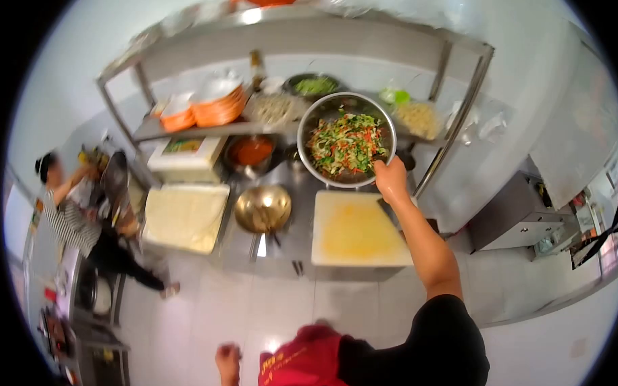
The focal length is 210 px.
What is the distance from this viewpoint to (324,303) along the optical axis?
4.511 ft

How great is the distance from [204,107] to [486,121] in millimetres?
1242

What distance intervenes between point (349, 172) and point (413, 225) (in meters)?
0.221

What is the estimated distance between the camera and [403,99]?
0.709 meters

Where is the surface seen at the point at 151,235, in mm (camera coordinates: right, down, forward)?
(-847, 213, 860)

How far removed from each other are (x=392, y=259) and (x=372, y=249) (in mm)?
102

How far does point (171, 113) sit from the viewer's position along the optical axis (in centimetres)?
62.6

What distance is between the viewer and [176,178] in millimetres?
949

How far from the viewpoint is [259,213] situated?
2.902 ft

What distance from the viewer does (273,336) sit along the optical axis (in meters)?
1.265

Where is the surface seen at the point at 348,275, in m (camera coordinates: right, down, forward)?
(0.281, 0.589, 1.388)

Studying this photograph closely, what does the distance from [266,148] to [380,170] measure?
0.614 m

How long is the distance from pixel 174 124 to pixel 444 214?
1753mm

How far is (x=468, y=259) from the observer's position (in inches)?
65.24

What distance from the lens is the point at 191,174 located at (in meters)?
0.917

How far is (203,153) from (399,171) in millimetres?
825

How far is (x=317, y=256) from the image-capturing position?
808 mm

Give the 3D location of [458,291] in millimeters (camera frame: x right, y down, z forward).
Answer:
(282, 184, 283)
